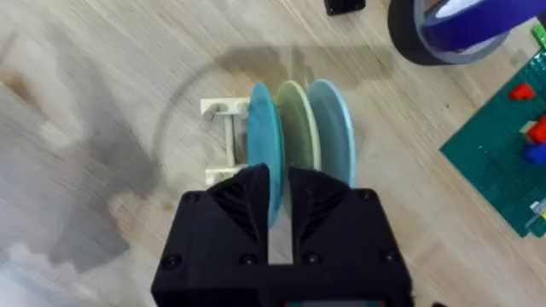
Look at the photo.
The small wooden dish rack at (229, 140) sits 30.6 centimetres from the camera.
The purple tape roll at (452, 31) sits 21.5 centimetres from the camera.
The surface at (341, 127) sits 21.3 centimetres from the camera.
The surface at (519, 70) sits 32.5 centimetres from the camera.
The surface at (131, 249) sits 32.6 centimetres from the camera.
